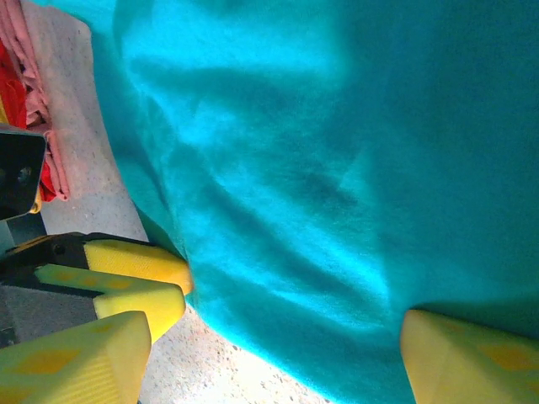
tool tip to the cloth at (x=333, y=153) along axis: 1 inch.
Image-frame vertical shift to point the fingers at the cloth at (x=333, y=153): Up.
